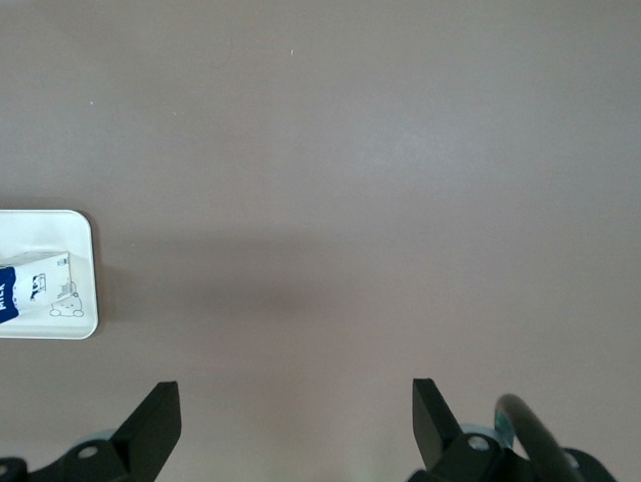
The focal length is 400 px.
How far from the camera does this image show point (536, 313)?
2.052 ft

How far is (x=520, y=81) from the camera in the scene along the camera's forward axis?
1.898 ft

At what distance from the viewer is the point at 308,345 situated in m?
0.66

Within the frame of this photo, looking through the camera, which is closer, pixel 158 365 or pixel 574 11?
pixel 574 11

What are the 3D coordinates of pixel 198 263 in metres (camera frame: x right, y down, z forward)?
(-0.199, 0.037, 0.648)

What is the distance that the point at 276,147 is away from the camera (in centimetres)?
61.4

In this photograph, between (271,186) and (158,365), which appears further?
(158,365)

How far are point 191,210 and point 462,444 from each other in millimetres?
595

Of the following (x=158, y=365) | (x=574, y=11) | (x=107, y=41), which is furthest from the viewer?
(x=158, y=365)

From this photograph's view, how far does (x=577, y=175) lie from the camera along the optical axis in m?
0.59

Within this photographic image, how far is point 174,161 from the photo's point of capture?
0.63m

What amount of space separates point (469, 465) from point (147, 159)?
64.6 cm

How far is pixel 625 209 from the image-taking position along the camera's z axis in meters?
0.59

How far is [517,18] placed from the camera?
56.7cm

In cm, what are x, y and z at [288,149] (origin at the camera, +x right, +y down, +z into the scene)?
(-4.9, -14.1, 61.4)

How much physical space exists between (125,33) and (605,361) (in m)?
0.92

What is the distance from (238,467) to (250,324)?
0.27 metres

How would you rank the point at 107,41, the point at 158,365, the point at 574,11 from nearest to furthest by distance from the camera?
the point at 574,11
the point at 107,41
the point at 158,365

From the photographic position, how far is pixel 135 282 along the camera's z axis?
2.164 feet

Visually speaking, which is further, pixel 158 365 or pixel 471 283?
pixel 158 365

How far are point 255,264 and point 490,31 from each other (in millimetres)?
498

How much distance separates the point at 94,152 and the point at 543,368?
2.646ft

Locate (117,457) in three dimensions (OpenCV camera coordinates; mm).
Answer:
(-53, 57, 103)
